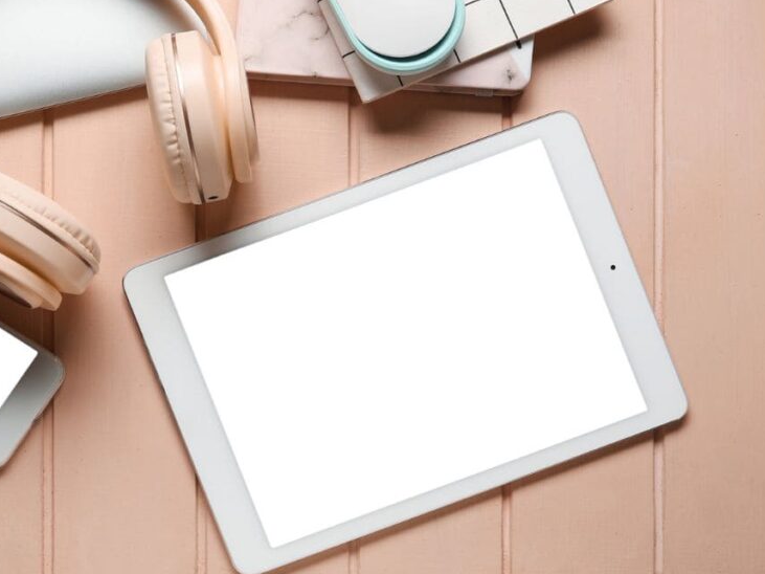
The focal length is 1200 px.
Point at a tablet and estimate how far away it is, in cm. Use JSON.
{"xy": [404, 345], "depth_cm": 62.2}
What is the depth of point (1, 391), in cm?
62.0
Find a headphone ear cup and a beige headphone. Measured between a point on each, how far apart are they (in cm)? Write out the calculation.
Headphone ear cup: pixel (189, 116), depth ≈ 53.4 cm
Beige headphone: pixel (15, 210), depth ≈ 53.8 cm
Offset in the image plane ≈ 8.9 cm
Depth offset = 53.8 − 53.4 = 0.4 cm
Straight-line distance = √(offset in the image plane² + depth offset²) = √(8.9² + 0.4²) = 8.9 cm
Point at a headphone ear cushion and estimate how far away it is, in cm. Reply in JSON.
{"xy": [170, 122], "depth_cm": 53.9}
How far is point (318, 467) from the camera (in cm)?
62.2
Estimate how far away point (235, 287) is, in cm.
61.9
